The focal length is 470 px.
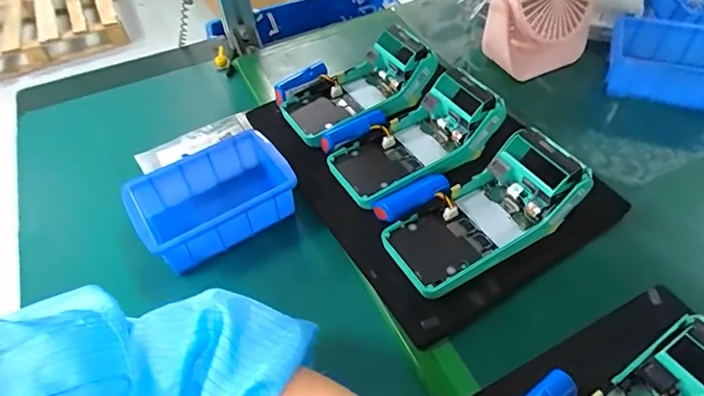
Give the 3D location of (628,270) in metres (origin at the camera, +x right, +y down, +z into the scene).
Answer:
(0.239, 0.062, 0.403)

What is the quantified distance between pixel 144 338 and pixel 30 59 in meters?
1.662

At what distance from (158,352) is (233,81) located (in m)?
0.437

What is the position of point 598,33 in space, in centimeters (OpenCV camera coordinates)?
(32.3, -21.6, 61.2)

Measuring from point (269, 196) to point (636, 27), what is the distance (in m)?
0.485

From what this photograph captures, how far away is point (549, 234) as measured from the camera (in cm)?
41.7

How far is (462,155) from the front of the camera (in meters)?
0.461

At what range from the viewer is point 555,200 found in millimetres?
385

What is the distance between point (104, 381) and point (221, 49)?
1.595ft

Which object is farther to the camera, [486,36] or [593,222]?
[486,36]

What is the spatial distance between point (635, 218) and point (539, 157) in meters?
0.103

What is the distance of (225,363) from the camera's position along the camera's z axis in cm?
24.7

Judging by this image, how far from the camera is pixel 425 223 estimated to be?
16.31 inches

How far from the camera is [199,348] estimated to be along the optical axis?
0.256m

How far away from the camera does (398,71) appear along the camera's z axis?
20.10 inches

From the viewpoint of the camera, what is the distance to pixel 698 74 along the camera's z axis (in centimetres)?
50.0

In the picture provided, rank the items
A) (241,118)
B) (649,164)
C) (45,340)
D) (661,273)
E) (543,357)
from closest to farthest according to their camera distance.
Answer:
(45,340), (543,357), (661,273), (649,164), (241,118)

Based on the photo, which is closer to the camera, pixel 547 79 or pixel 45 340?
pixel 45 340

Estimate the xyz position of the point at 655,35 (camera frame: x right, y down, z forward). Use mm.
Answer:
(363, -194, 558)

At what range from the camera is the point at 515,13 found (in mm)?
515

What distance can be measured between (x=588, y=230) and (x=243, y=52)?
0.493 m

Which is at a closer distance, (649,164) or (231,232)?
(231,232)

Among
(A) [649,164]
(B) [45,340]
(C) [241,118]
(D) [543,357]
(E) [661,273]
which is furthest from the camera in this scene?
(C) [241,118]
